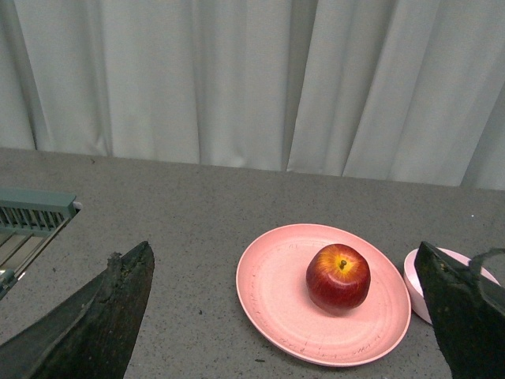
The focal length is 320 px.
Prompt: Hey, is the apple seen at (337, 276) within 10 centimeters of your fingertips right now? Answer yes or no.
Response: No.

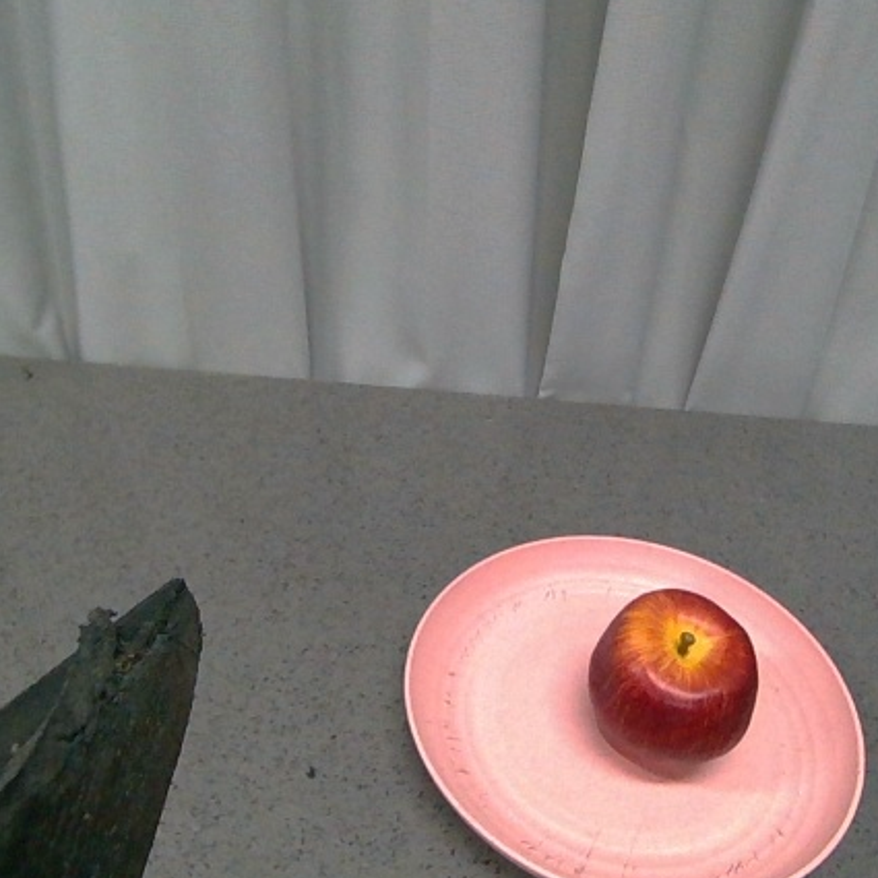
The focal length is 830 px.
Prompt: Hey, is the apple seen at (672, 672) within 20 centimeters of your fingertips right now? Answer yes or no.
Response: No.

